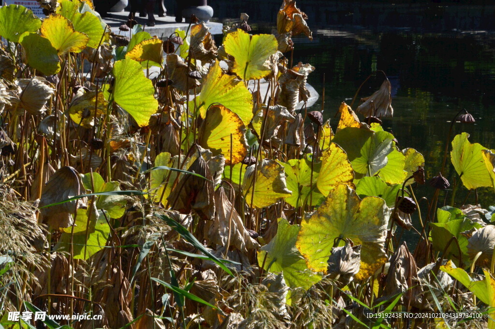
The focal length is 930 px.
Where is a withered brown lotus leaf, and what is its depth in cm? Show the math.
Pixel: (229, 225)
Opposite edges: (214, 191), (242, 251)
Span in the image = √((242 - 214)² + (251 - 191)²) = 66 px
Physical span ≈ 29.0 cm
Distance from the camera = focal length × physical span / span in the image = 930 × 29.0 / 66 = 408.6 cm
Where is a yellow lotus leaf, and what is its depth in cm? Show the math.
Pixel: (344, 227)
Opposite edges: (295, 243), (387, 220)
Span in the image = √((387 - 295)² + (243 - 220)²) = 95 px
Physical span ≈ 41.4 cm
Distance from the camera = focal length × physical span / span in the image = 930 × 41.4 / 95 = 405.3 cm
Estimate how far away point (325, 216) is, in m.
4.04
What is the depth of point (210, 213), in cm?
400.4
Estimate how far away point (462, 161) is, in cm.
491.6
